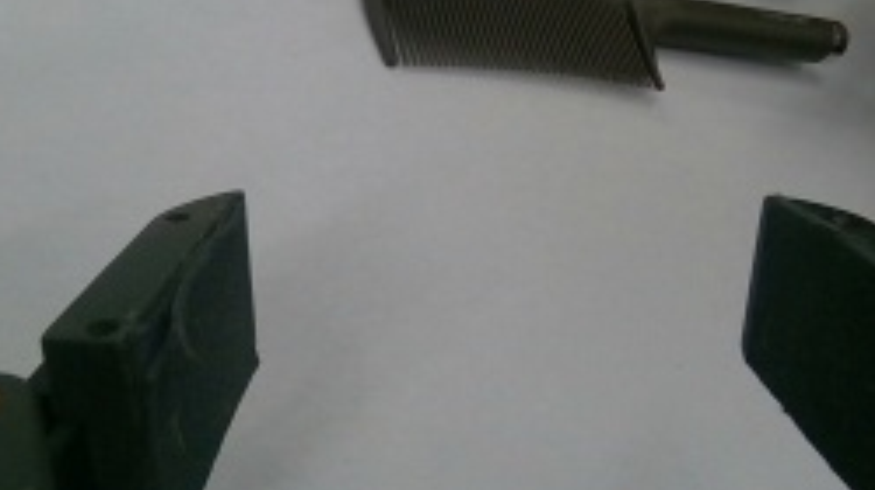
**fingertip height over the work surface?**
The drop is 6.7 centimetres.

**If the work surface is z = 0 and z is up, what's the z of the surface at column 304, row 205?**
Its height is 0.0 centimetres.

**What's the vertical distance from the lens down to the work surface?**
The camera is at 14.8 centimetres.

